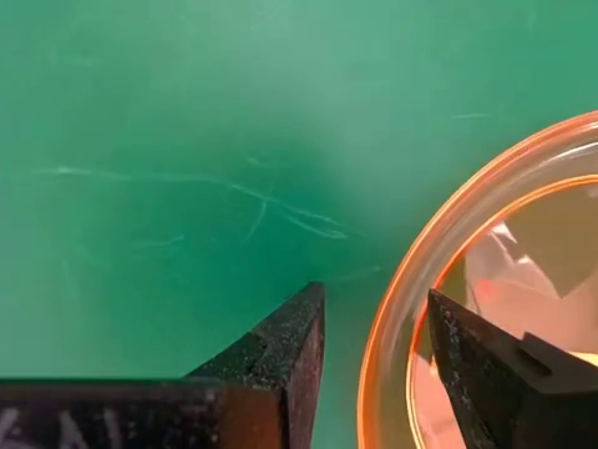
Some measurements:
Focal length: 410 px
Q1. Give me the range from the camera to the surface at (151, 342). In cm, please.
A1. 10.7

Q2. Please report the distance between the lens and the surface at (217, 280). In cm, please.
A2. 10.6

Q3. What's the distance to the surface at (490, 53) from the camera position (cm)?
A3. 10.1

Q4. Find out if the surface at (228, 65) is farther than 16 centimetres from the camera
Reply YES or NO.
A4. NO.

